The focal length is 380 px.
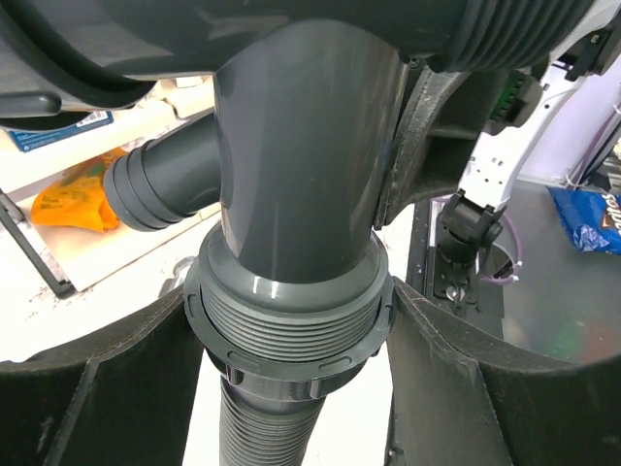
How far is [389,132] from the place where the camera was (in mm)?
88

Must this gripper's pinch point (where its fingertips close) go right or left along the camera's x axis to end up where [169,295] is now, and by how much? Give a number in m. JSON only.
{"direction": "left", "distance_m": 0.040}

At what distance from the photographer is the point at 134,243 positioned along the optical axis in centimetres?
63.3

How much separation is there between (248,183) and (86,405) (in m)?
0.052

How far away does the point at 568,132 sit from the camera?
760mm

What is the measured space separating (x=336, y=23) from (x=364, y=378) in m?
0.524

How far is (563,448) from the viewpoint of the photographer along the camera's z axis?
0.048m

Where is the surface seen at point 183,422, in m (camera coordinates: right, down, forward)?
(-0.040, 0.057, 0.116)

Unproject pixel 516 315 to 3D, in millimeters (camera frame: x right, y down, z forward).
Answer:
(327, 124, 605)

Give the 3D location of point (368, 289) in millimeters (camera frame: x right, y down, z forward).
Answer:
(15, 14, 106)

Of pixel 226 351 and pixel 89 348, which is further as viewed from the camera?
pixel 226 351

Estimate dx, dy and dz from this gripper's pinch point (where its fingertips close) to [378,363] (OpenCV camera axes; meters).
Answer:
(0.101, 0.162, 0.395)

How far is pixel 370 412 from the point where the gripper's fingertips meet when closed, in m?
0.417

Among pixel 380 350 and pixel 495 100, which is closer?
pixel 495 100

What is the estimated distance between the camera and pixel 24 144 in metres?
0.450

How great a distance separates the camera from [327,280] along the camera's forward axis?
0.099 meters

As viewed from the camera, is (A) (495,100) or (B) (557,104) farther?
(B) (557,104)

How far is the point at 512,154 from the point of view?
49.4cm

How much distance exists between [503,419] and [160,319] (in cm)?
8.1

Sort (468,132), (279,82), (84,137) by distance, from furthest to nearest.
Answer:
(84,137), (468,132), (279,82)

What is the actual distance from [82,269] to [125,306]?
9.2 cm

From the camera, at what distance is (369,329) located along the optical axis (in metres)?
0.110

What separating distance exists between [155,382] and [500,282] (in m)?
0.655

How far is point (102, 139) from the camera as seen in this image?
0.486m

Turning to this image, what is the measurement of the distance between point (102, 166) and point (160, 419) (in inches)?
26.21

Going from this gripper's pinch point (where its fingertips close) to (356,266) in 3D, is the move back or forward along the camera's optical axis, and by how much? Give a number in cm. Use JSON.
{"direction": "back", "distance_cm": 4.5}

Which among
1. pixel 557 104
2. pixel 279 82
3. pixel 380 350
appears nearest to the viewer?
pixel 279 82
